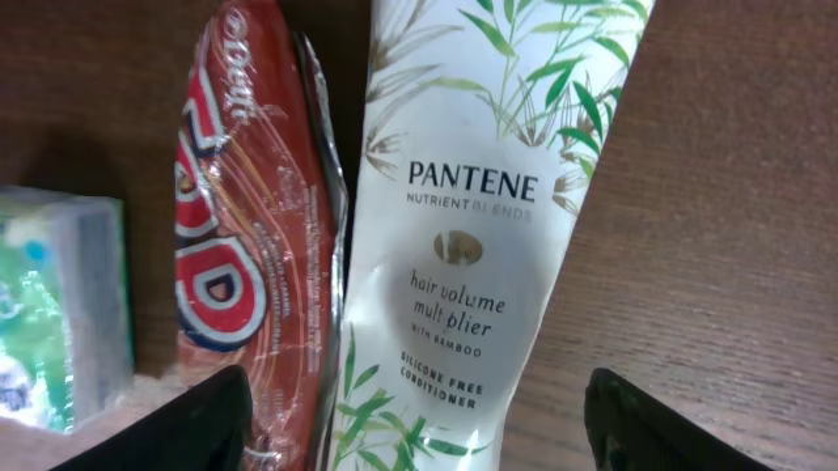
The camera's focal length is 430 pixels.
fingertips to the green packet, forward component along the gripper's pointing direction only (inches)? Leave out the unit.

1.1

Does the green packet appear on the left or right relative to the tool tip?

left

